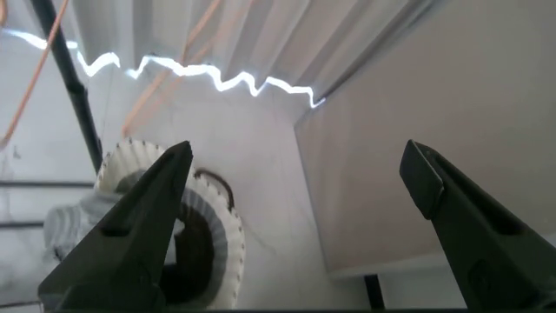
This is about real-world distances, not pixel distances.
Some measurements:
distance from pixel (x=323, y=289) to pixel (x=345, y=295)? -> 0.12m
distance from pixel (x=263, y=154) to pixel (x=298, y=218)? -> 0.36m
distance from pixel (x=268, y=99) to pixel (x=198, y=226)? -> 0.81m
How far into the scene is pixel (x=345, y=295), counting from the camera? -> 1.30m
Give me the depth of pixel (x=263, y=154). -> 1.43m
